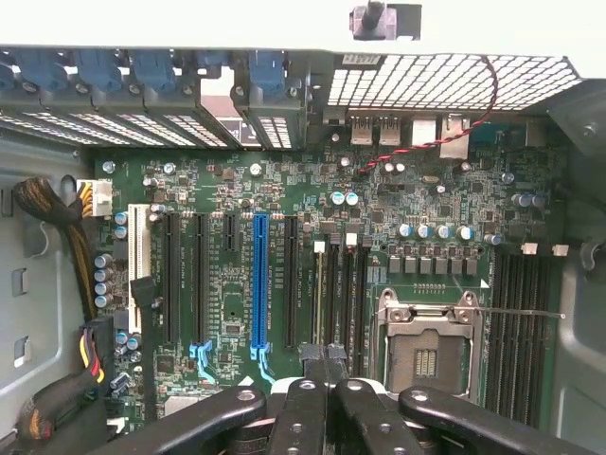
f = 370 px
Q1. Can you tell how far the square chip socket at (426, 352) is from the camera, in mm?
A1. approximately 258 mm

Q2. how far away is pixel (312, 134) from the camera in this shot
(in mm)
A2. approximately 250 mm

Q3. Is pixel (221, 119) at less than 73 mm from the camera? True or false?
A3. false

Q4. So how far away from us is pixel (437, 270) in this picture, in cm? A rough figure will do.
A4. approximately 25 cm

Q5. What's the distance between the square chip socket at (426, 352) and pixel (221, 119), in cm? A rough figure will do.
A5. approximately 20 cm

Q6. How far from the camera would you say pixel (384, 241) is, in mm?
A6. approximately 255 mm

